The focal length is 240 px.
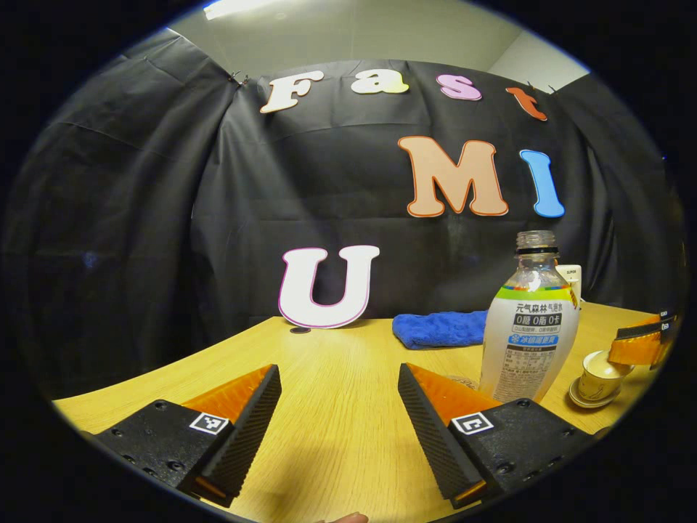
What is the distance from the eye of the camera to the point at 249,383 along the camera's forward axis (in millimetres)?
102

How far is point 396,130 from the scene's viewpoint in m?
0.673

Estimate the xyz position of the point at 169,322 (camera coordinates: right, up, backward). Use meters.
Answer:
(-0.582, -0.225, -0.568)

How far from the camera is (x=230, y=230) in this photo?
2.194ft

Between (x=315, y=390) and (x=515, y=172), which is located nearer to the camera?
(x=315, y=390)

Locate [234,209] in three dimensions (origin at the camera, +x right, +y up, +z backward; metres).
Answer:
(-0.369, 0.193, -0.672)

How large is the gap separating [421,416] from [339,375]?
0.239m

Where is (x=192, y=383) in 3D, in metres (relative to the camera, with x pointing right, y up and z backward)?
(-0.206, -0.184, -0.216)

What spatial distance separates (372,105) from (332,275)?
2.372 ft

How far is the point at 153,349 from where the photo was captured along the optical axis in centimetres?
49.2

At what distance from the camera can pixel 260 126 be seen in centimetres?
68.8

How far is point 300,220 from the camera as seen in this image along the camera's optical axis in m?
0.684

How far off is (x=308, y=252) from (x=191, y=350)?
590 millimetres

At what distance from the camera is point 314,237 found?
683 millimetres

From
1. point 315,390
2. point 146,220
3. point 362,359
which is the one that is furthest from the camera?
point 146,220

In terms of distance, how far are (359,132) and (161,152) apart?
683 mm

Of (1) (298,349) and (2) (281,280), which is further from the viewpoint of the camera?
(2) (281,280)

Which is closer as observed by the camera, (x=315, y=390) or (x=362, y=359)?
(x=315, y=390)

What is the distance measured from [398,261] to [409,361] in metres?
0.389

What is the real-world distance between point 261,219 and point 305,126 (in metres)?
0.410

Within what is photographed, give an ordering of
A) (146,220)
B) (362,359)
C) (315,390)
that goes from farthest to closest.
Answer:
(146,220) → (362,359) → (315,390)

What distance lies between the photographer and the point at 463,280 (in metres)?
0.658

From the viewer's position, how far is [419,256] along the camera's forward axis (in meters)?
0.672
